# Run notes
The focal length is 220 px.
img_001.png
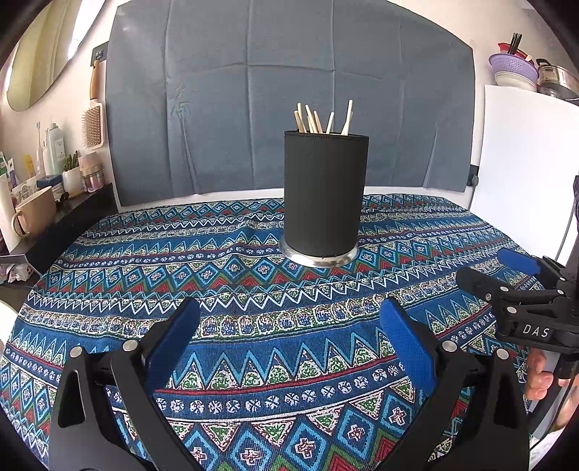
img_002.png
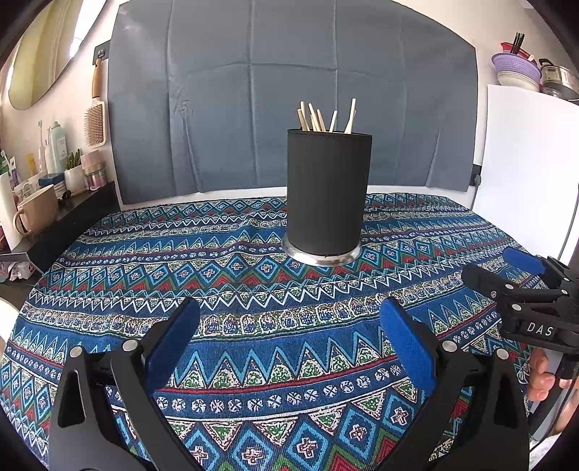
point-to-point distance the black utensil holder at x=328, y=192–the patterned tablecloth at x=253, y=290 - 13.7 cm
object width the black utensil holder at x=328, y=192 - 9.7 cm
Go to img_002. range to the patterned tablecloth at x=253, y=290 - 24.1 cm
